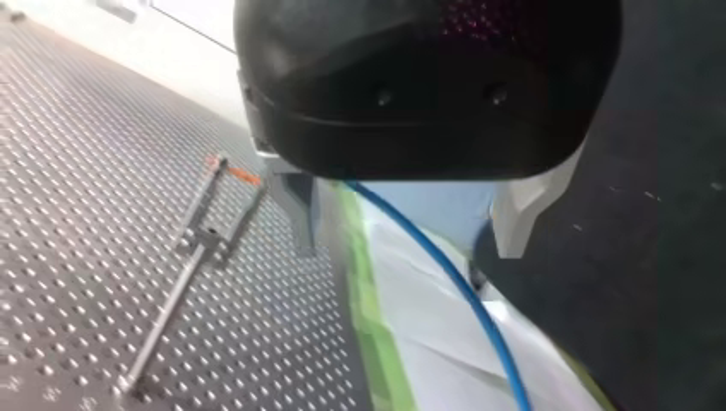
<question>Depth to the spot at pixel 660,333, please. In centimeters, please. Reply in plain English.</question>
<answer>The spot at pixel 660,333 lies at roughly 76 cm from the camera.</answer>
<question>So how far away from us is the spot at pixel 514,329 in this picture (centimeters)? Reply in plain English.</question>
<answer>The estimated depth of the spot at pixel 514,329 from the camera is 87 cm.</answer>
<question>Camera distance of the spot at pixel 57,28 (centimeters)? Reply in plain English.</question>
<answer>Judging by eye, the spot at pixel 57,28 is 82 cm from the camera.</answer>
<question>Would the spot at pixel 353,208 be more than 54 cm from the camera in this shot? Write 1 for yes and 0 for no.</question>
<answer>1</answer>
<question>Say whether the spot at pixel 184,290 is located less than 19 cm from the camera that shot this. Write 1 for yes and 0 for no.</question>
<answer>0</answer>
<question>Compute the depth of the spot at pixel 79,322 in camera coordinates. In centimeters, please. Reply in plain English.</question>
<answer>Relative to the camera, the spot at pixel 79,322 sits at a depth of 35 cm.</answer>
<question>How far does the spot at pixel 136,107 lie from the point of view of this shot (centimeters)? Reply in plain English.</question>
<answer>Along the camera's viewing axis, the spot at pixel 136,107 is 73 cm out.</answer>
